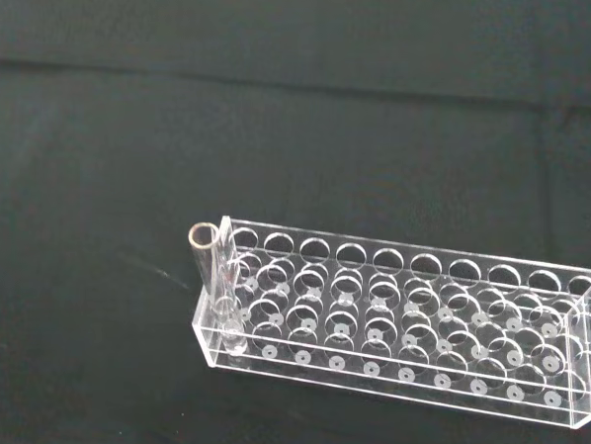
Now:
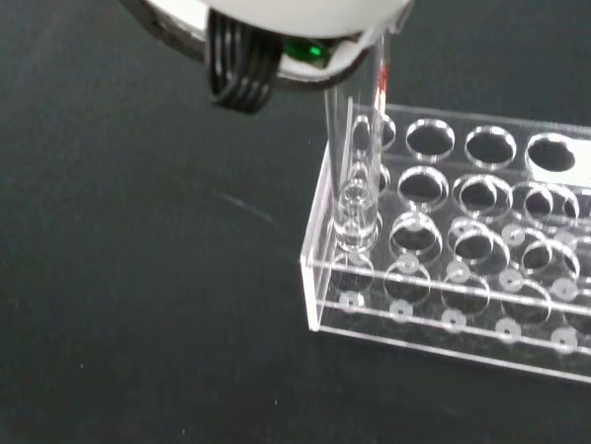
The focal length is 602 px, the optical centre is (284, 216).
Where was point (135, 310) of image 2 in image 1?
[88, 353]
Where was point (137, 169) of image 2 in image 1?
[92, 248]
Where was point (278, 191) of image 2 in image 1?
[193, 265]
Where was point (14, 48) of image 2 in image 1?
out of view
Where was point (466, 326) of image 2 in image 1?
[311, 362]
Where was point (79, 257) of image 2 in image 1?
[48, 314]
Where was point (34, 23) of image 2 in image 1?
[14, 130]
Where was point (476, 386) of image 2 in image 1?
[314, 402]
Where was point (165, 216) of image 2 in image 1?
[111, 283]
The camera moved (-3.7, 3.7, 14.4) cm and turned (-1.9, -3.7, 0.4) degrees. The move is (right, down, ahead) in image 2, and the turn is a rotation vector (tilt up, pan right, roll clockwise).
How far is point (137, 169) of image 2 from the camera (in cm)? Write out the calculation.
Same point in image 1: (92, 248)
Lens distortion: small
Without the rotation = (92, 248) rotated by (1.9, 3.7, -0.4) degrees = (134, 229)
Parallax in y = 229 - 169 = 60 px
Pixels from centre = 229 - 216 = 13 px
Depth = (focal length * move down - pixels from centre * move ahead) / parallax = (602 * 3.7 - 13 * 14.4) / 60 = (2227.4 - 187.2) / 60 = 2040.2 / 60 = 34.0 cm
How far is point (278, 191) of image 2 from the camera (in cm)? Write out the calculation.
Same point in image 1: (193, 265)
Lens distortion: small
Without the rotation = (193, 265) rotated by (1.9, 3.7, -0.4) degrees = (233, 245)
Parallax in y = 245 - 191 = 54 px
Pixels from centre = 245 - 216 = 29 px
Depth = (focal length * move down - pixels from centre * move ahead) / parallax = (602 * 3.7 - 29 * 14.4) / 54 = (2227.4 - 417.6) / 54 = 1809.8 / 54 = 33.5 cm
